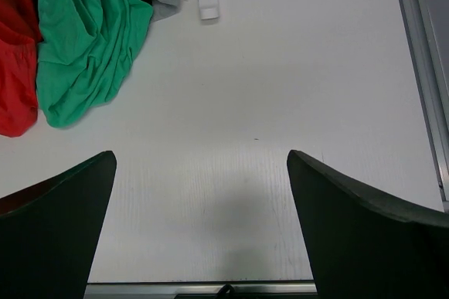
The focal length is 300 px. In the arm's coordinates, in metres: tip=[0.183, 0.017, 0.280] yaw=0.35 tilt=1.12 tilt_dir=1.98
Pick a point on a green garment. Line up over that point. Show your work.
Green garment: pixel (94, 19)
Spot straight below the gripper: (228, 182)
Offset right in the picture ≈ -0.172 m
Offset up in the picture ≈ 0.214 m
Picture right, in the arm's axes = (cos(yaw), sin(yaw)) = (cos(0.35), sin(0.35)) = (0.939, 0.343)
Picture up, in the arm's axes = (-sin(yaw), cos(yaw)) = (-0.343, 0.939)
Move = offset right × picture right + offset up × picture up = -0.172 × (0.939, 0.343) + 0.214 × (-0.343, 0.939) = (-0.235, 0.142) m
New position = tip + move = (0.183, 0.017) + (-0.235, 0.142) = (-0.052, 0.159) m
Distance to move = √((-0.235)² + 0.142²) = 0.275 m
Lined up to begin with (within 0.02 m)? 0.275 ≥ 0.02, so no
